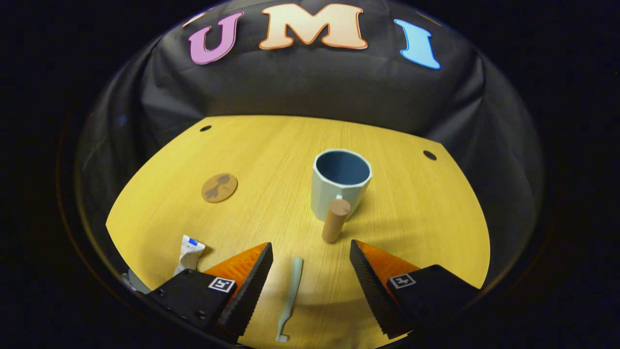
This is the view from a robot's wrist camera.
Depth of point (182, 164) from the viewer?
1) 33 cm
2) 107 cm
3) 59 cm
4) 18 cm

1

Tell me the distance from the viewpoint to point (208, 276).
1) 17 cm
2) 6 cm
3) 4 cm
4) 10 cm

2

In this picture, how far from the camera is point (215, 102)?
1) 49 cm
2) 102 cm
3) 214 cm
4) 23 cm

1

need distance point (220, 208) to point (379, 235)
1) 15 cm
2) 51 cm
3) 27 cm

3

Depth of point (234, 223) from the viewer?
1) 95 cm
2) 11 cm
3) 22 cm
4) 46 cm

3

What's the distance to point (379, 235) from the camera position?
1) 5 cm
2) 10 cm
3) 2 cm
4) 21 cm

4

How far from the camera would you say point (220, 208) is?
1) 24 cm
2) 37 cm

1

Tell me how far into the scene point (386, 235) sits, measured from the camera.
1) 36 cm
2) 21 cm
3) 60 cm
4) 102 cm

2

